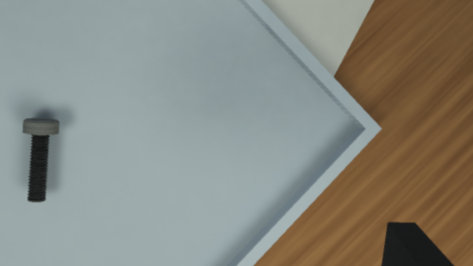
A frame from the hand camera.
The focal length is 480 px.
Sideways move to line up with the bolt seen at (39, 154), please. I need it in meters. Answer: 0.060 meters left.
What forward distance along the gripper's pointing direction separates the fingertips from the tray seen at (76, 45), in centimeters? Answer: 11.5 centimeters.
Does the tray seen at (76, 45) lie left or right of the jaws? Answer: Left.
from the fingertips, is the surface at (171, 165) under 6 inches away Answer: Yes.
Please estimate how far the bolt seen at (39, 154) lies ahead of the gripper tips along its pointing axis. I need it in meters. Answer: 0.091 meters.
